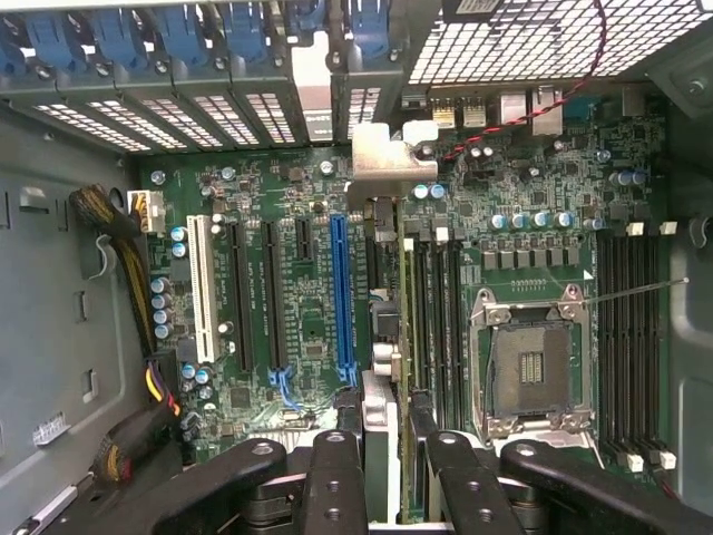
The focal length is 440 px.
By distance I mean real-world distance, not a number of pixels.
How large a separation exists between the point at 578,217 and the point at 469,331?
97 mm

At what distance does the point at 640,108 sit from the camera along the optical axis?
0.24 meters

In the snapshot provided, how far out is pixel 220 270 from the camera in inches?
10.35

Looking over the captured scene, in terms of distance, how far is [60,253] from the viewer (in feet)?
0.63

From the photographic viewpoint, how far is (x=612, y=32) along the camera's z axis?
17.6 centimetres

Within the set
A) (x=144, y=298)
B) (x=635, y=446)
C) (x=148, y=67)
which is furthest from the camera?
(x=635, y=446)

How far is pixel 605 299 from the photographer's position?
0.25 m

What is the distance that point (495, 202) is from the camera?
0.875 ft

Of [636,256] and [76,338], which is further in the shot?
[636,256]

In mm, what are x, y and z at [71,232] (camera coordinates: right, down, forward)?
(-131, -19, 201)

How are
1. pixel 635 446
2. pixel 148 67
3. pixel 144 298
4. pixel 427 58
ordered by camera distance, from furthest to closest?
pixel 635 446, pixel 144 298, pixel 427 58, pixel 148 67

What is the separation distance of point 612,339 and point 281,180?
0.745 feet

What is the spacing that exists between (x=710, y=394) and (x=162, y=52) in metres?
0.32

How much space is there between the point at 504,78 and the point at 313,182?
0.385ft

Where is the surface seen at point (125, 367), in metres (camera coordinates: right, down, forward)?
(-0.127, 0.052, 0.241)

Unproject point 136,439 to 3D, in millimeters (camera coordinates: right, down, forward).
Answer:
(-103, 78, 204)

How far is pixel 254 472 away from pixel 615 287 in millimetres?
256

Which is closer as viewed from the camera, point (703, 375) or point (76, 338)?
point (76, 338)

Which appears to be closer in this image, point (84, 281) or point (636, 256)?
point (84, 281)

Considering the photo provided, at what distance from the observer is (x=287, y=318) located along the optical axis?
267 millimetres

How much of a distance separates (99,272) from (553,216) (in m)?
0.26

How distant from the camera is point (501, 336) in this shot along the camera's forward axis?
10.63 inches

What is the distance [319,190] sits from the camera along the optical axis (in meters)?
0.26
